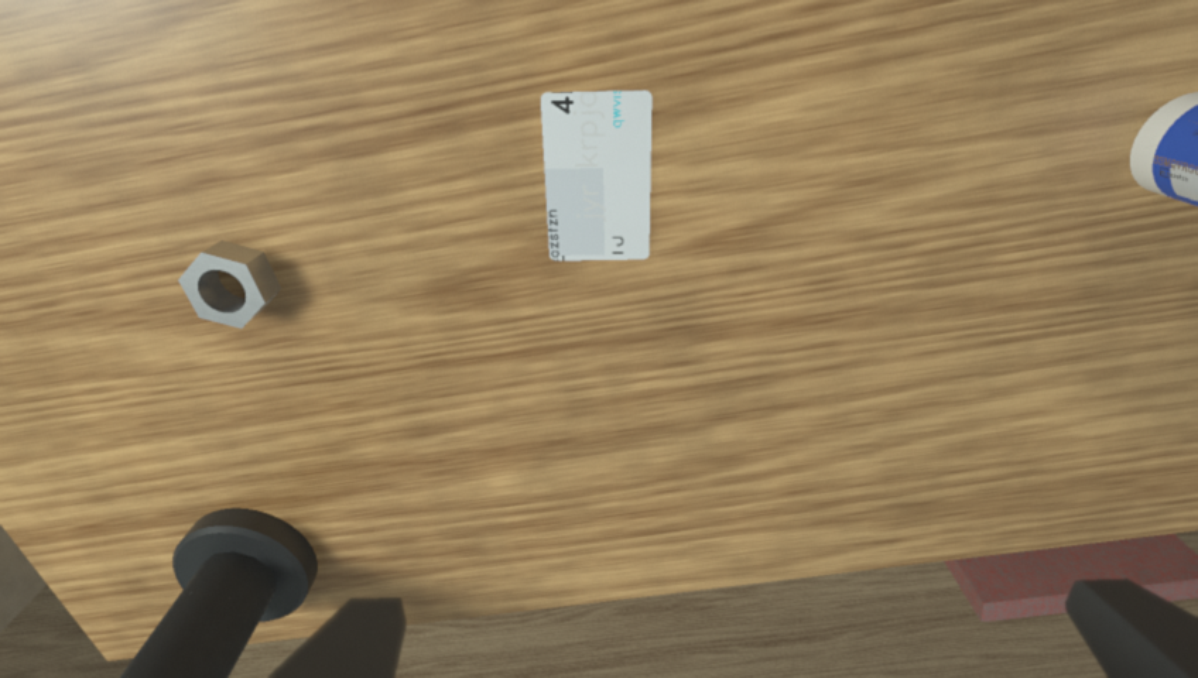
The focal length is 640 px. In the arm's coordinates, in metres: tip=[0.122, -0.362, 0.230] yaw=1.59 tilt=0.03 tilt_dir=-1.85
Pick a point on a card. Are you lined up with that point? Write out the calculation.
Card: at (598, 174)
Spot straight below the gripper: (640, 170)
Error right in the image: about -0.021 m
Error up in the image: about -0.002 m
Image right, in the arm's axes = (cos(yaw), sin(yaw)) = (cos(1.59), sin(1.59)) = (-0.019, 1.000)
Image up, in the arm's axes = (-sin(yaw), cos(yaw)) = (-1.000, -0.019)
Move = error right * image right + error up * image up = -0.021 * (-0.019, 1.000) + (-0.002) * (-1.000, -0.019) = (0.002, -0.021) m
Goal = tip + move = (0.122, -0.362) + (0.002, -0.021) = (0.124, -0.383) m
Length of the move = sqrt(0.002^2 + (-0.021)^2) = 0.021 m
Lined up (within 0.02 m)? 0.021 >= 0.02, so no
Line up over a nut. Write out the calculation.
Nut: at (218, 295)
Spot straight below the gripper: (640, 170)
Error right in the image: about -0.230 m
Error up in the image: about -0.064 m
Image right, in the arm's axes = (cos(yaw), sin(yaw)) = (cos(1.59), sin(1.59)) = (-0.019, 1.000)
Image up, in the arm's axes = (-sin(yaw), cos(yaw)) = (-1.000, -0.019)
Move = error right * image right + error up * image up = -0.230 * (-0.019, 1.000) + (-0.064) * (-1.000, -0.019) = (0.068, -0.229) m
Goal = tip + move = (0.122, -0.362) + (0.068, -0.229) = (0.190, -0.591) m
Length of the move = sqrt(0.068^2 + (-0.229)^2) = 0.239 m
Already lined up (within 0.02 m)? 0.239 >= 0.02, so no
